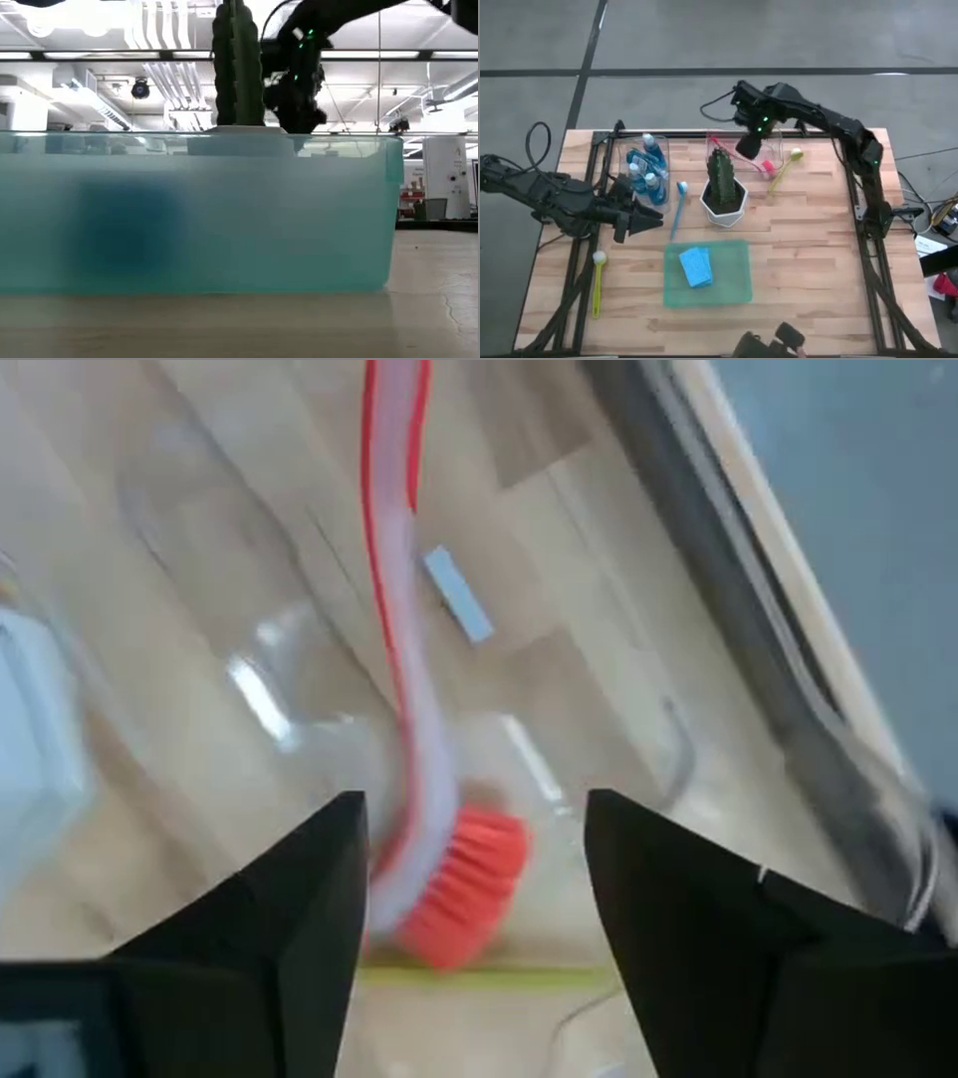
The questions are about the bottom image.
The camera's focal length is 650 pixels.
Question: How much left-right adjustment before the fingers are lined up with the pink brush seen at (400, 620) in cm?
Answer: 2.2 centimeters left.

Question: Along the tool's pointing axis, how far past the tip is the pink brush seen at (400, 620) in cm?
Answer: Around 15.1 centimeters.

